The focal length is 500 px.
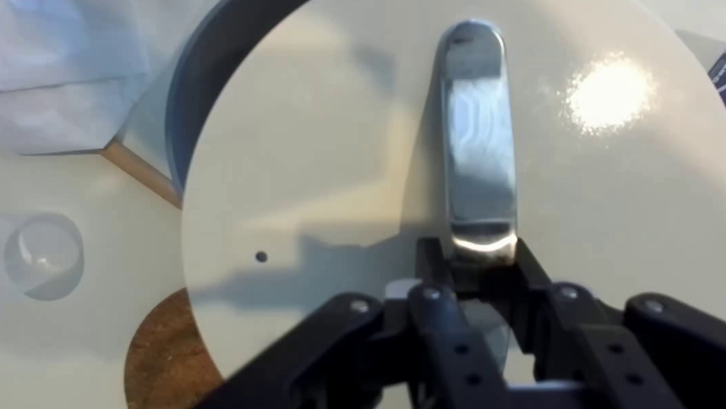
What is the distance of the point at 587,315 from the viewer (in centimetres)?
11.5

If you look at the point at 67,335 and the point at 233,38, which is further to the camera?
the point at 67,335

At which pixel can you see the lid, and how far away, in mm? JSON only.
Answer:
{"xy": [319, 140], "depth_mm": 179}

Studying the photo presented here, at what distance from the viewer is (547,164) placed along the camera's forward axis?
0.588 feet

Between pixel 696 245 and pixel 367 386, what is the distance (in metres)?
0.143

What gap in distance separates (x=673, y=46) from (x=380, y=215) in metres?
0.117

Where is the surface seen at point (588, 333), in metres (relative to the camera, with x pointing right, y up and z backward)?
(0.046, -0.026, -0.100)

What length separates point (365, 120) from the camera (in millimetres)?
177

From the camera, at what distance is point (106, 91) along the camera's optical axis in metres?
0.410

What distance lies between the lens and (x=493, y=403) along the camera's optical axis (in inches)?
3.13

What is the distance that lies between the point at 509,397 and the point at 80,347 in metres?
0.460

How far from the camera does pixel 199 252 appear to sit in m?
0.186

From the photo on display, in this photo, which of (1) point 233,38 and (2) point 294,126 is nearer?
(2) point 294,126

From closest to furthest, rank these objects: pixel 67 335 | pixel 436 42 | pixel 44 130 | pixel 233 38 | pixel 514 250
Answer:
1. pixel 514 250
2. pixel 436 42
3. pixel 233 38
4. pixel 44 130
5. pixel 67 335

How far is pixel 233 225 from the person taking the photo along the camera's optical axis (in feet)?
0.605

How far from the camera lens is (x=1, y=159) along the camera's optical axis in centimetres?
43.2

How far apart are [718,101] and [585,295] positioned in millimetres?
104

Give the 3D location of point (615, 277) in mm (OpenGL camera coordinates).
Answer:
(96, -28, -187)
